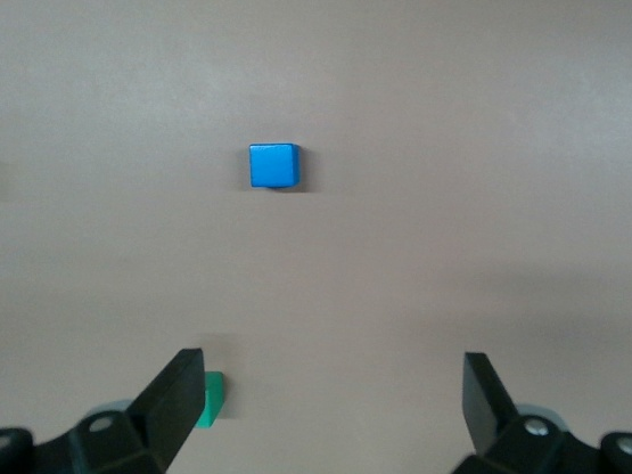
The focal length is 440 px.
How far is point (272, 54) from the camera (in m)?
0.542
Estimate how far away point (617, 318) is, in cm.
58.2
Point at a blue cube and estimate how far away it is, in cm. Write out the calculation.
Position in the image: (275, 165)
Endpoints: (248, 166), (301, 166)
Size in the image = 301 - 248 = 53 px
Real size: about 6.1 cm
Depth = focal length * real size / size in the image = 440 * 6.1 / 53 = 50.6 cm
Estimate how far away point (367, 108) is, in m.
0.551
